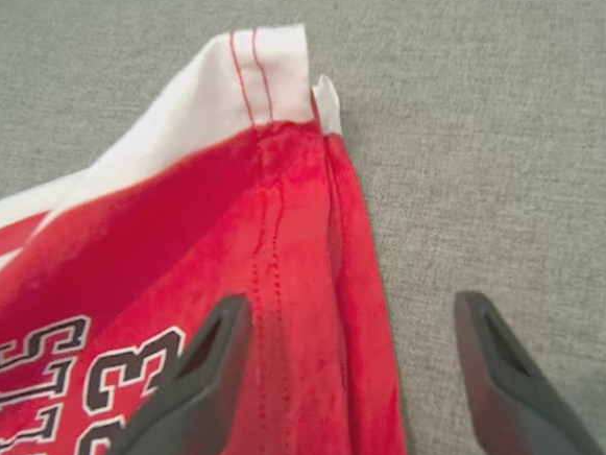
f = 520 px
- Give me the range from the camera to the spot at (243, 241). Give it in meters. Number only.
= 0.146
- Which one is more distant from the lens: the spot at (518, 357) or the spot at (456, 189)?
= spot at (456, 189)
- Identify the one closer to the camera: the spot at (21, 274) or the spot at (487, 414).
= spot at (487, 414)
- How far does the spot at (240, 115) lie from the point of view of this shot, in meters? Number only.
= 0.147
